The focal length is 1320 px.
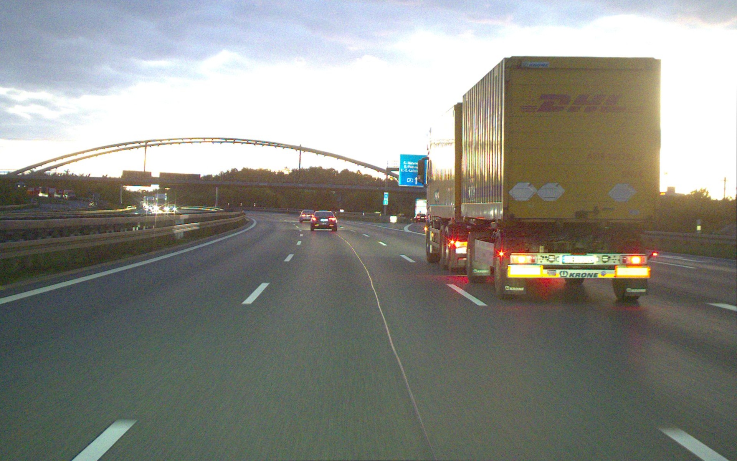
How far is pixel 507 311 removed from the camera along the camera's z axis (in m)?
19.0

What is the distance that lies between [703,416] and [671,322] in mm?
7925

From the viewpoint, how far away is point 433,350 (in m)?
13.9

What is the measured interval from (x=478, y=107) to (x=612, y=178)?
906 cm

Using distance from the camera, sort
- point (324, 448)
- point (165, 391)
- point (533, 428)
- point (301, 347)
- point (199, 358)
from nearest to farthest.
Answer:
point (324, 448), point (533, 428), point (165, 391), point (199, 358), point (301, 347)

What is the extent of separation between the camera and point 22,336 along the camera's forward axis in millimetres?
15033

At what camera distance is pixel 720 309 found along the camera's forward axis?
19709 millimetres

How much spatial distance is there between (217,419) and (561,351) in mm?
5452

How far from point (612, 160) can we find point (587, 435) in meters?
11.8

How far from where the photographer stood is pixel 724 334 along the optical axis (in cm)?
1589

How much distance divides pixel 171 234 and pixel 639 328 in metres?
36.1

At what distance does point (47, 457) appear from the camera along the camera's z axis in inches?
311

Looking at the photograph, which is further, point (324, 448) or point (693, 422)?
point (693, 422)

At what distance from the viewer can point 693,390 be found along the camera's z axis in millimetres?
10903

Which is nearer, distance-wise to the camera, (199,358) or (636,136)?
(199,358)

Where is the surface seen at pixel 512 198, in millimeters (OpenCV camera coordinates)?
(2412, -456, 21719)

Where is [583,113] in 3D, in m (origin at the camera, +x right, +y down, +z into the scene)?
(3.31, -1.70, 20.02)

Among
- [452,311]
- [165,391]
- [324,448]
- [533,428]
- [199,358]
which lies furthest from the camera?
[452,311]

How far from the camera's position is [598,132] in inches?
788

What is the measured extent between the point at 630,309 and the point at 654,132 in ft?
8.85

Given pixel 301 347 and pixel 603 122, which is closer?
pixel 301 347

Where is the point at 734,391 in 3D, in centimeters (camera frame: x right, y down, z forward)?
(305, 136, 1088)

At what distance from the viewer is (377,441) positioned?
856cm
